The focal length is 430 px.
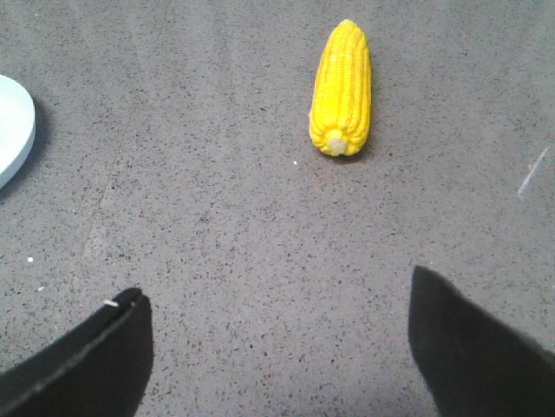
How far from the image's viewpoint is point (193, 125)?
0.395 meters

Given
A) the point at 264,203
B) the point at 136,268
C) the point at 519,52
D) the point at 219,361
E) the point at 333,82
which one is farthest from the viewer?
the point at 519,52

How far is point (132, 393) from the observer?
0.334ft

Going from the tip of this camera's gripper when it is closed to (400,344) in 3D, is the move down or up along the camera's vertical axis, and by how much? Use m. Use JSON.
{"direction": "down", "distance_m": 0.060}

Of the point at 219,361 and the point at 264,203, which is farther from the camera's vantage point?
the point at 264,203

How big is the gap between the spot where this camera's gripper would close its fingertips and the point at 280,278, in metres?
0.185

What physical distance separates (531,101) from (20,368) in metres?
0.461

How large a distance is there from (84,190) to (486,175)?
330mm

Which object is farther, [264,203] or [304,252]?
[264,203]

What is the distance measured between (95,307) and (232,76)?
259 millimetres

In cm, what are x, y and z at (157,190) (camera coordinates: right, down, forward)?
(-9.5, -0.6, 34.8)

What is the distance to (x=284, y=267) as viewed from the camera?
305 mm

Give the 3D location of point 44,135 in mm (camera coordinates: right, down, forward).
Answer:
(-207, -57, 388)

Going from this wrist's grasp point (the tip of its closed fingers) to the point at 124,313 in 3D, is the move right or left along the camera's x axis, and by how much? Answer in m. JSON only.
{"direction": "left", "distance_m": 0.037}

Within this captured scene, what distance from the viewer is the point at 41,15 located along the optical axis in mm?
512

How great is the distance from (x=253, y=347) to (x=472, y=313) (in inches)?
7.85

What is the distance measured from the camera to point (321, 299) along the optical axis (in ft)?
0.951

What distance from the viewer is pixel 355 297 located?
0.954 feet

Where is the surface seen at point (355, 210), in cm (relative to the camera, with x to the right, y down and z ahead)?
(6.4, 1.0, 33.4)

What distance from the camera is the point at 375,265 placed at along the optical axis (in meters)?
0.305

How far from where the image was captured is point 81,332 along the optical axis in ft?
0.293

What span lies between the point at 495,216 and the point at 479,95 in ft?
0.482

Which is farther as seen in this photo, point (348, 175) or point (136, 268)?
point (348, 175)

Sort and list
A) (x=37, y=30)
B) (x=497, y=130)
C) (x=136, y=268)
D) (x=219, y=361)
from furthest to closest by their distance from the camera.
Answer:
(x=37, y=30), (x=497, y=130), (x=136, y=268), (x=219, y=361)

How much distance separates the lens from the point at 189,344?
0.893ft

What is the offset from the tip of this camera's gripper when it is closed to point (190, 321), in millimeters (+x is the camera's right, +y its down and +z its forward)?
(-58, 49, 165)

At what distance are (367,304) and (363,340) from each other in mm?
25
